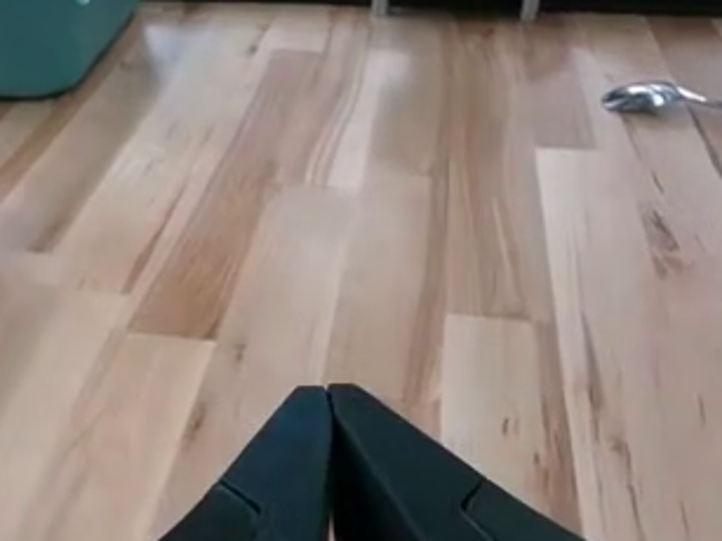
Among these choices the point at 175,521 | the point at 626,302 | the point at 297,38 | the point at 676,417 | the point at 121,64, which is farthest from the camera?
the point at 297,38

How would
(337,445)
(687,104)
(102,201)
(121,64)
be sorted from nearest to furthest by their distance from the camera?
(337,445)
(102,201)
(687,104)
(121,64)

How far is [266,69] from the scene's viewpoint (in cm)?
49.7

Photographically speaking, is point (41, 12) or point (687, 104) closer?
point (41, 12)

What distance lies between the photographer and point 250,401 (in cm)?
27.4

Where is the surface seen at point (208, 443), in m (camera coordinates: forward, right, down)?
(0.257, -0.053, 0.060)

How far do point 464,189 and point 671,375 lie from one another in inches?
5.45

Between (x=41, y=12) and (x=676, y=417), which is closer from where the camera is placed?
(x=676, y=417)

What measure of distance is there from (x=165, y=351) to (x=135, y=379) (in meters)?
0.018

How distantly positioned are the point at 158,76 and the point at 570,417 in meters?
0.342

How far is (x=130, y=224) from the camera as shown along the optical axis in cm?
35.7

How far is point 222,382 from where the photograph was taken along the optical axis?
281 mm

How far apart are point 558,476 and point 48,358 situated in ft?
0.626

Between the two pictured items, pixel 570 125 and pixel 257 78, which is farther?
pixel 257 78

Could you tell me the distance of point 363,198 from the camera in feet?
1.252

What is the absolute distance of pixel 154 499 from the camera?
239 millimetres

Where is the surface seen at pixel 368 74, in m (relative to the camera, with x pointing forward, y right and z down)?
(0.492, 0.003, -0.125)

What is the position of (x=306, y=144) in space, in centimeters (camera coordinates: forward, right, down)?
(42.1, -3.1, -6.9)

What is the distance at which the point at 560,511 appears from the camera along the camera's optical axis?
0.245 m

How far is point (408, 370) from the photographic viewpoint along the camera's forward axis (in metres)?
0.290

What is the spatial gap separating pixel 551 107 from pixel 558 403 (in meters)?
0.232

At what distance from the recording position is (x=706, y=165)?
0.413 meters

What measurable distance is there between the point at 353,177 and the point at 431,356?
131 mm
